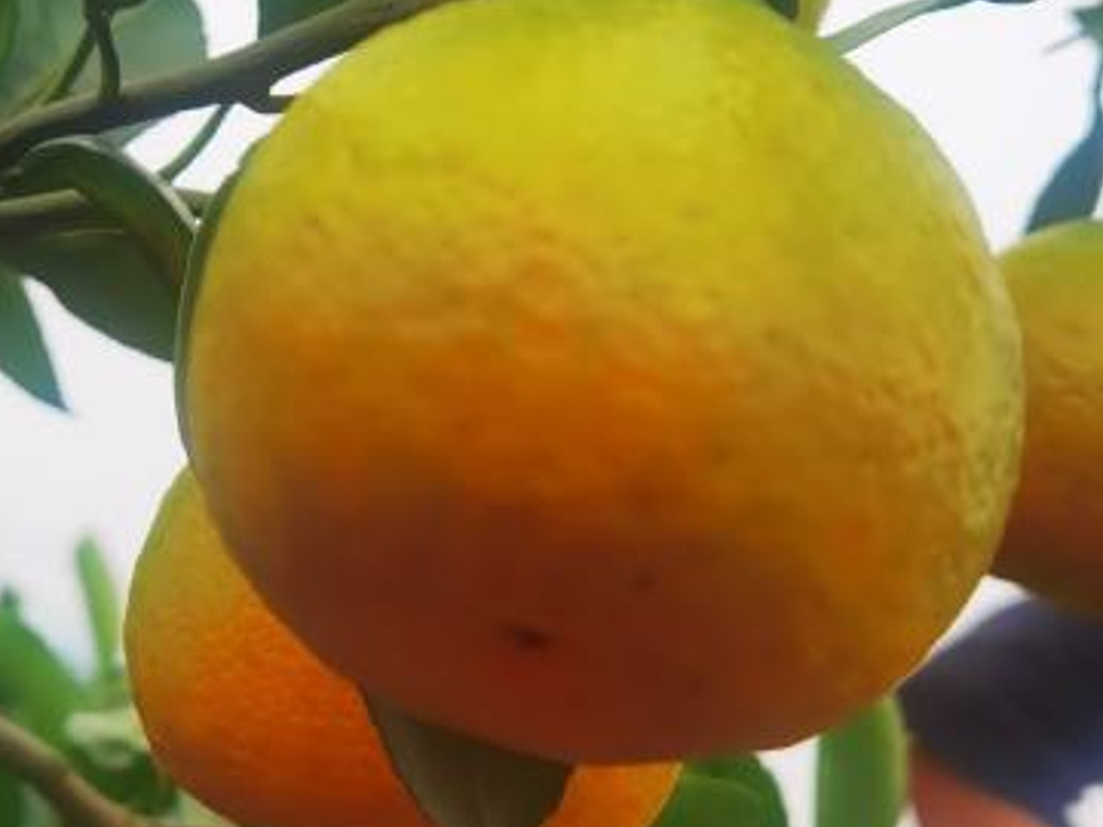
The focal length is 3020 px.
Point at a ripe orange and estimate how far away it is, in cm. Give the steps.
Location: (608, 372)
Endpoints: (216, 240), (1000, 509)
Size in pixels = √((1000 - 216)² + (509 - 240)²) = 829 px
Physical size ≈ 7.2 cm
Distance from the camera = focal length · physical size / size in pixels = 3020 · 7.2 / 829 = 26.2 cm
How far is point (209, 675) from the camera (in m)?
0.306
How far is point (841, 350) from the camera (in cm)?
25.9
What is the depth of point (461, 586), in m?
0.262
